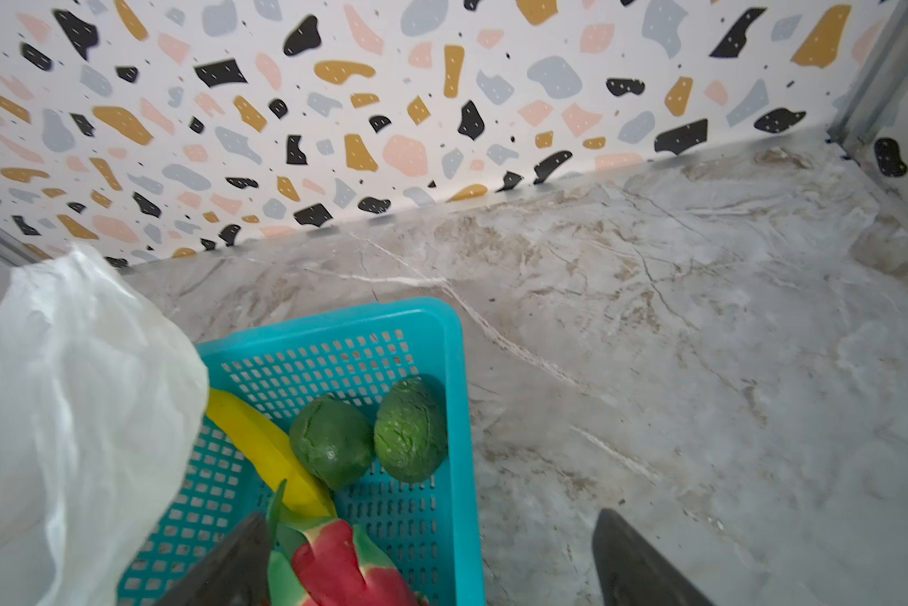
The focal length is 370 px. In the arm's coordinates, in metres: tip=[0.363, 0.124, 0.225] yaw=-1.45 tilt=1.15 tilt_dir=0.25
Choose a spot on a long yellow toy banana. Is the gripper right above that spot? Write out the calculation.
Long yellow toy banana: at (255, 435)
Where the gripper would land: (513, 590)
Error right in the image ≈ -0.206 m
Error up in the image ≈ 0.109 m
Image right, in the arm's axes = (cos(yaw), sin(yaw)) = (cos(-1.45), sin(-1.45)) = (0.121, -0.993)
Image up, in the arm's axes = (-sin(yaw), cos(yaw)) = (0.993, 0.121)
Move = error right * image right + error up * image up = -0.206 * (0.121, -0.993) + 0.109 * (0.993, 0.121) = (0.083, 0.218) m
New position = tip + move = (0.363, 0.124) + (0.083, 0.218) = (0.446, 0.342) m
Length of the move = sqrt(0.083^2 + 0.218^2) = 0.233 m
Lined up (within 0.02 m)? 0.233 >= 0.02, so no
